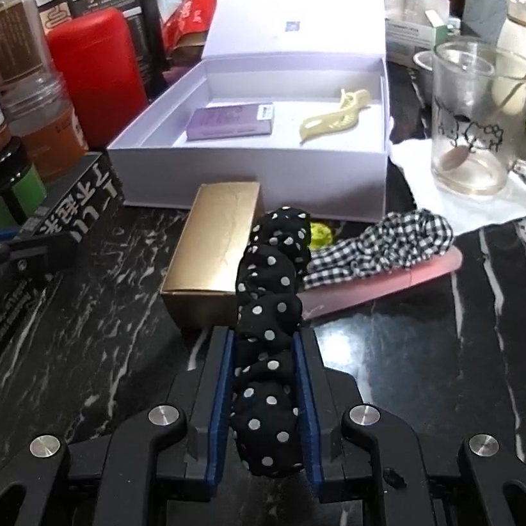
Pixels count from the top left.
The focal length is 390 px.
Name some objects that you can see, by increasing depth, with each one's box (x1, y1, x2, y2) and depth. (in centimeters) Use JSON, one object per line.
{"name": "gold box", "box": [161, 182, 261, 328], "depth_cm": 20.6}
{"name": "black white checkered scrunchie", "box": [303, 209, 454, 289], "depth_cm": 21.4}
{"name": "spice jar", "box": [2, 70, 88, 182], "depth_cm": 32.4}
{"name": "red plastic container", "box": [47, 8, 147, 149], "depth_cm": 36.3}
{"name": "yellow hair clip", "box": [299, 89, 371, 144], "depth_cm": 38.6}
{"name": "small purple box", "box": [186, 103, 274, 141], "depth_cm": 39.4}

